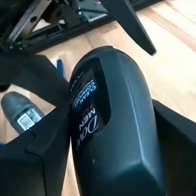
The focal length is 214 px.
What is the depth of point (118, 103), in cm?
8.1
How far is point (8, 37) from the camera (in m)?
0.152
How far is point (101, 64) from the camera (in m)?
0.100
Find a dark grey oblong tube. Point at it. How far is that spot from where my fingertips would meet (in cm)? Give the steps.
Where the fingertips would meet: pixel (112, 113), depth ≈ 10.9 cm
Dark grey oblong tube: pixel (109, 124), depth ≈ 7.6 cm
Forward = object depth − fingertip depth = 7.6 − 10.9 = -3.3 cm
Right of the fingertips ≈ -0.4 cm
Down from the fingertips ≈ -0.1 cm
Total distance = √(forward² + right² + down²) = √((-3.3)² + (-0.4)² + (-0.1)²) = 3.3 cm
